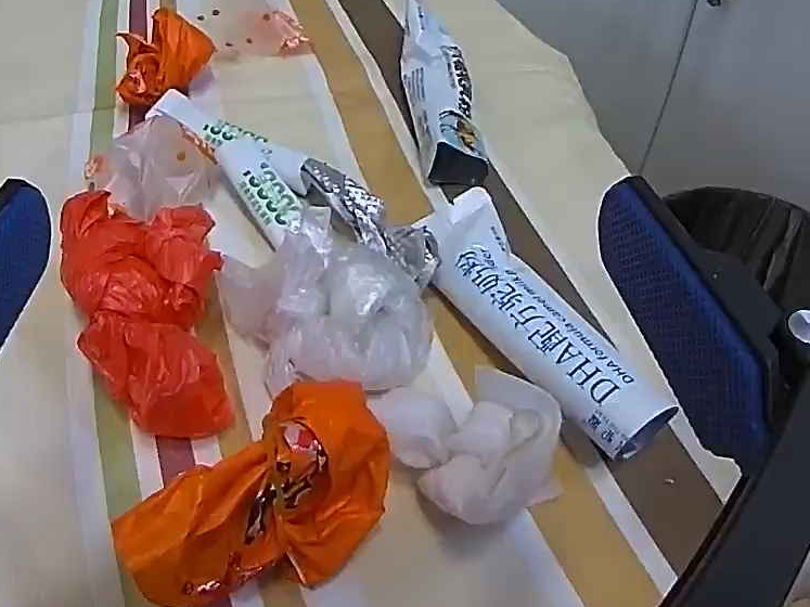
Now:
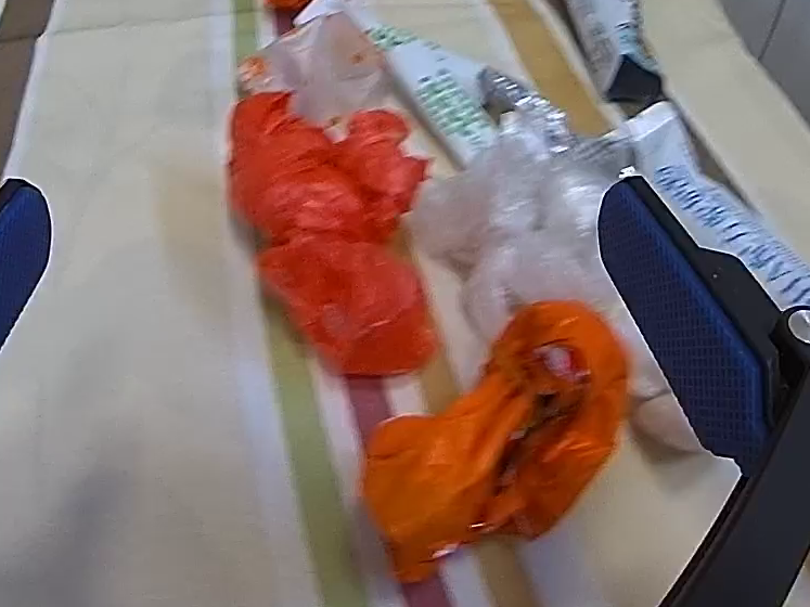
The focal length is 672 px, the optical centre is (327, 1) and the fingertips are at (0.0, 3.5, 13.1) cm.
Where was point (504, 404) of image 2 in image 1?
[249, 468]
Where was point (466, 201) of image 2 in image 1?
[264, 287]
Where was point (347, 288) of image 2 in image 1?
[142, 363]
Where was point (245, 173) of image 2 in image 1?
[67, 263]
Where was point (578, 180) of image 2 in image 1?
[363, 270]
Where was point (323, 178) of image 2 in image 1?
[128, 268]
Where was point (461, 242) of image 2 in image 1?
[259, 324]
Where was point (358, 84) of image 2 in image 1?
[182, 180]
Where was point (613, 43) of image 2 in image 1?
[433, 131]
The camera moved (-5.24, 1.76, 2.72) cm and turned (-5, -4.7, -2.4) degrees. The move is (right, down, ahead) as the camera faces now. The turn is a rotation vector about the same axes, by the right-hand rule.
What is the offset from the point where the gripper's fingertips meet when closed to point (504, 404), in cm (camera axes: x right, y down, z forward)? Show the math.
Match in image 1: (249, 468)
Lens distortion: too large to triangulate
Estimated depth ≈ 12.4 cm
Right of the camera ≈ 3.9 cm
Down from the camera ≈ 8.8 cm
Offset = (right, down, depth) - fingertips = (3.9, 8.8, 12.4) - (0.0, 3.5, 13.1) = (3.9, 5.3, -0.7) cm
Is that point where the fingertips would close? no
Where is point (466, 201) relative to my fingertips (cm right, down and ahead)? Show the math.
Match in image 1: (264, 287)
Lens distortion: too large to triangulate
Estimated depth ≈ 20.1 cm
Right of the camera ≈ 4.4 cm
Down from the camera ≈ 6.3 cm
Offset = (right, down, depth) - fingertips = (4.4, 6.3, 20.1) - (0.0, 3.5, 13.1) = (4.4, 2.8, 7.0) cm
Is that point where the fingertips would close? no
